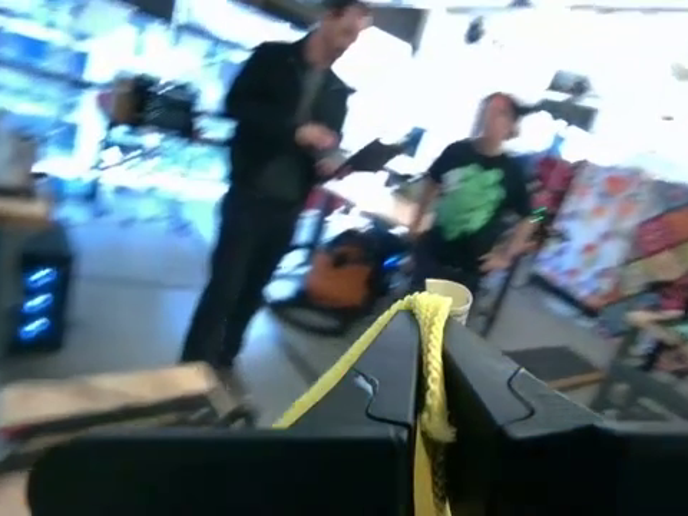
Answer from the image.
Camera-wise, the yellow towel seen at (427,337) or the point at (155,46), which is closer?
Answer:
yellow towel seen at (427,337)
Camera-wise, the point at (529,55) or the point at (177,350), which is closer?
Answer:
point at (177,350)
Camera-wise, the point at (565,55) or the point at (50,327), which is closer?
Answer:
point at (50,327)
Camera-wise, the point at (324,308) or the point at (255,369), which is closer?
Answer:
point at (255,369)
Based on this photo, what's the distance between the point at (324,308) and the yellow towel seen at (427,337) in cm? Digits only.
Answer:
336
What's the 3D distance the point at (155,46) to the point at (255,369) in cm? Digits only.
Answer:
309
